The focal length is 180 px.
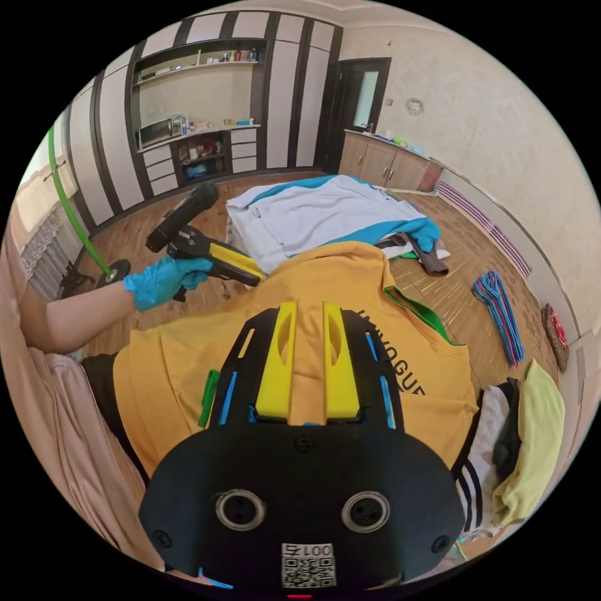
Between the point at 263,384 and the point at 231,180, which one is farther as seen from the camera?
the point at 231,180

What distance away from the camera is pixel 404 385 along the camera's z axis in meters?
0.279

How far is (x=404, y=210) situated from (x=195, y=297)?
4.309 feet

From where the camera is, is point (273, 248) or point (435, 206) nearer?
point (273, 248)

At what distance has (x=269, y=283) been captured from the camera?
0.342 m

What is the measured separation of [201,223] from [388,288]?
1.888 m

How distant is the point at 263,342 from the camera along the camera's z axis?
8.6cm

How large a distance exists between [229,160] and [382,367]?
321.2cm

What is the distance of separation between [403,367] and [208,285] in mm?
1245

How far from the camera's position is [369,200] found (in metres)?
0.643

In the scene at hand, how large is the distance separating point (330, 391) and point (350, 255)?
1.193 feet

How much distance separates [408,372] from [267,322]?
1.076 ft

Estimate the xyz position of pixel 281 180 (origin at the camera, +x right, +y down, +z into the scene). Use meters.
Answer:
(-0.312, -1.976, 2.397)

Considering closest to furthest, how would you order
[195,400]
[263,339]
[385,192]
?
[263,339]
[195,400]
[385,192]

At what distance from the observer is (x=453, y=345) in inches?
13.26

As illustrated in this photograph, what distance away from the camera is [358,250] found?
38.4cm

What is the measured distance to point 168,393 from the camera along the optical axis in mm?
175

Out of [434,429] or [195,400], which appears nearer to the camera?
[195,400]

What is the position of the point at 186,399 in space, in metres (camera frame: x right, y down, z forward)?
(-0.148, 0.122, 0.180)

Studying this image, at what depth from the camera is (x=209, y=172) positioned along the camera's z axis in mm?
2066

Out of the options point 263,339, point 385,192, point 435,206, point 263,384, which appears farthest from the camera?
point 435,206

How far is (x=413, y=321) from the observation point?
364mm

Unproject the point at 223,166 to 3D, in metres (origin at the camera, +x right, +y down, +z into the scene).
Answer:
(-1.221, -2.163, 2.105)
